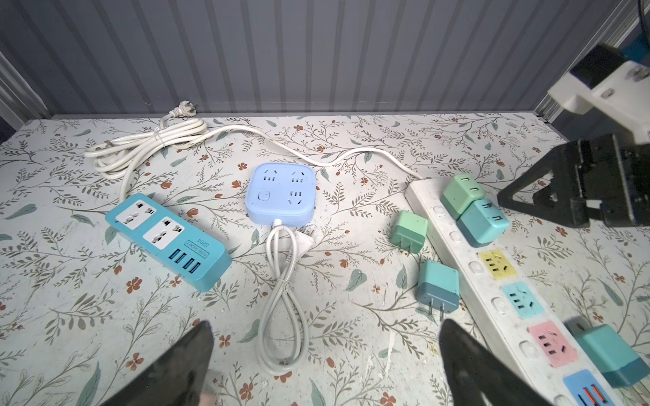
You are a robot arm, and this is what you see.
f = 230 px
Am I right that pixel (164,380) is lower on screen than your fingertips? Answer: Yes.
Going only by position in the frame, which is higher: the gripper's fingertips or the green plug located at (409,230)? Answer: In the frame, the green plug located at (409,230) appears higher than the gripper's fingertips.
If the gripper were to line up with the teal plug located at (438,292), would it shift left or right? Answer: To bring the tool in line with the teal plug located at (438,292), nudge it right.
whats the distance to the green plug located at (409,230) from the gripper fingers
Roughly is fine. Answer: Distance from the claw tips to the green plug located at (409,230) is estimated at 243mm.
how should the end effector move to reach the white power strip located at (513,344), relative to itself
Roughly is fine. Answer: My fingers reach the white power strip once I move 192mm to the right, 135mm down and 82mm forward.
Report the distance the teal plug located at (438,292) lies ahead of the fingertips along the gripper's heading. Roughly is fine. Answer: Ignoring sideways offset, the teal plug located at (438,292) is ahead of the fingertips along the gripper's pointing direction by 127mm.
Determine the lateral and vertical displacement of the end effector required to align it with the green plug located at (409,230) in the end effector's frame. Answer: The sideways and vertical offset from the gripper's axis to the green plug located at (409,230) is 117mm to the right and 81mm down.
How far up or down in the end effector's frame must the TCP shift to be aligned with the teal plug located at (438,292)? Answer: The up/down move of the end effector in its own frame that lines it up with the teal plug located at (438,292) is 114mm down.
